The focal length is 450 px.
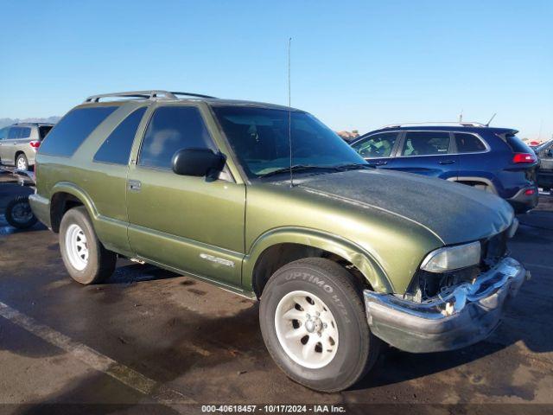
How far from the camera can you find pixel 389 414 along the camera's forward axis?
2.66 metres

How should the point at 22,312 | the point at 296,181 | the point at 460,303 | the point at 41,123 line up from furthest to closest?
the point at 41,123
the point at 22,312
the point at 296,181
the point at 460,303

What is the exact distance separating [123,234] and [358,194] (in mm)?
2259

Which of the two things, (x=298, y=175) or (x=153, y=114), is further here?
(x=153, y=114)

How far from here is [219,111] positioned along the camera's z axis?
372 centimetres

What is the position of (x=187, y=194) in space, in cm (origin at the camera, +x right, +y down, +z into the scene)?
(-70, -10, 353)

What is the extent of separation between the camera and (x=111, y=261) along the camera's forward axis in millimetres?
4723

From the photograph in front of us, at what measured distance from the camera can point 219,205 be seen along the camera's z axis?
333 centimetres

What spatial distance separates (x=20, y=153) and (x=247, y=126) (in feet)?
50.0

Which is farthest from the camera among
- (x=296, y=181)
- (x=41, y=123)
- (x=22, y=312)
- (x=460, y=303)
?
(x=41, y=123)

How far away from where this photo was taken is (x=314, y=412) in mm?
2656

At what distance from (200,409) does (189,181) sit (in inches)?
65.3

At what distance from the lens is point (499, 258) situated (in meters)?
3.30

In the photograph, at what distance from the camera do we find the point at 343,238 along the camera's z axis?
107 inches

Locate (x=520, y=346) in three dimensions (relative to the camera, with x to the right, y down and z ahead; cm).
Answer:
(191, 108, 354)

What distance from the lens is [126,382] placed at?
2953mm

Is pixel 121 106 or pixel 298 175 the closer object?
pixel 298 175

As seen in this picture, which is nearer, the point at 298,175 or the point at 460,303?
the point at 460,303

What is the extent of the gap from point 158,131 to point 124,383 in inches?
82.3

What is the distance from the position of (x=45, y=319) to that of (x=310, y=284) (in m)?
2.57

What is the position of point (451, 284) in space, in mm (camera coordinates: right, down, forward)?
(1078, 476, 2793)

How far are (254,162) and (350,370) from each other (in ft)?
5.35

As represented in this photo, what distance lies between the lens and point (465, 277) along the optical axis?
9.45 ft
